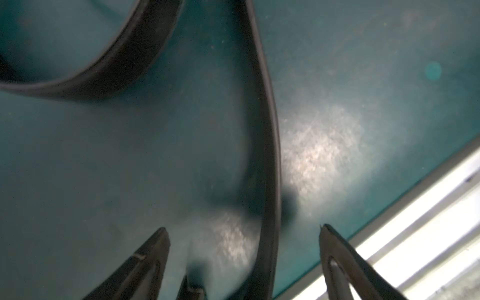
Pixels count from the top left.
By my estimate, the belt at (270,155) is 11 cm from the camera.
The planar move that aligns the end effector with the belt at (270,155) is 2 cm right and 3 cm up.
